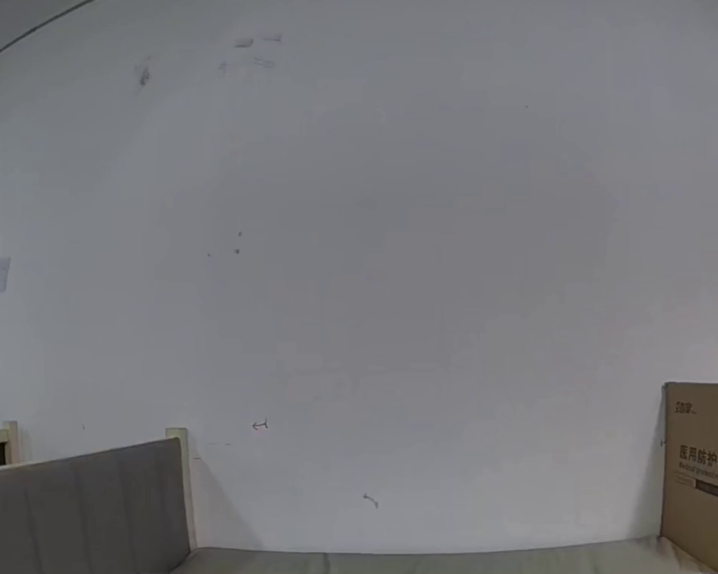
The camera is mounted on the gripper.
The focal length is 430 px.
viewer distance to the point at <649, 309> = 46 in
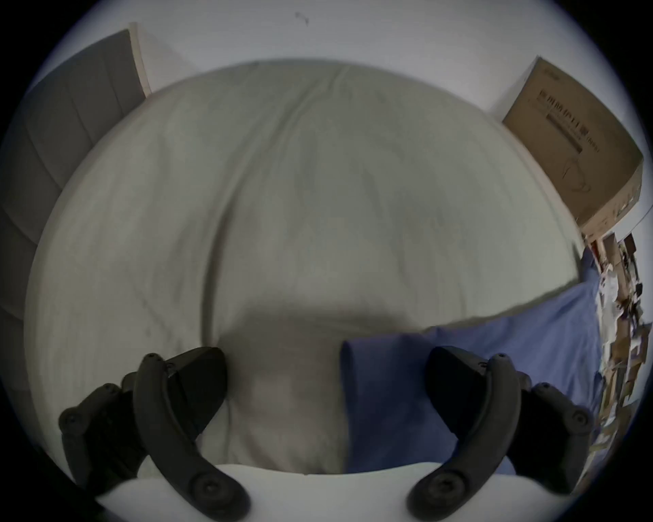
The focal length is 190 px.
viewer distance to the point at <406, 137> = 6 in
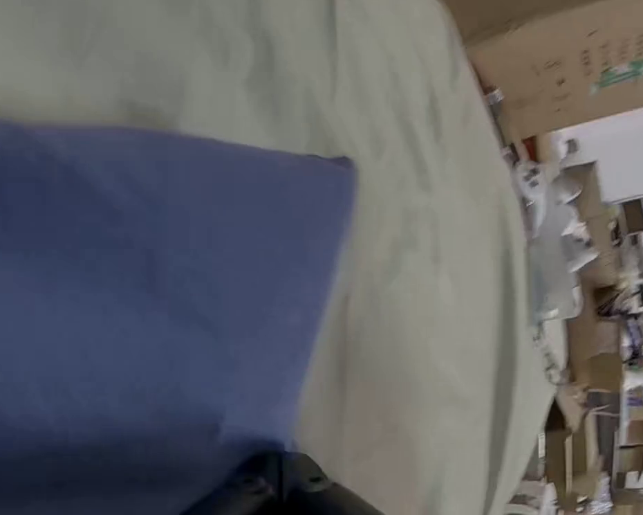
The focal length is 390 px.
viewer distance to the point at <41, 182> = 3 in
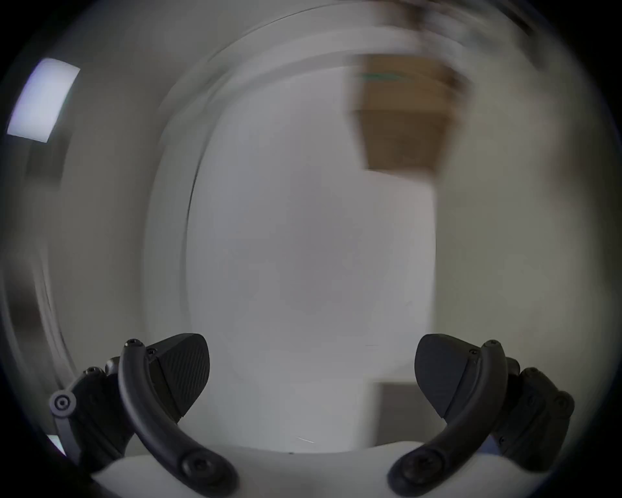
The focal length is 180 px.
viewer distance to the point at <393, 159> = 41 in
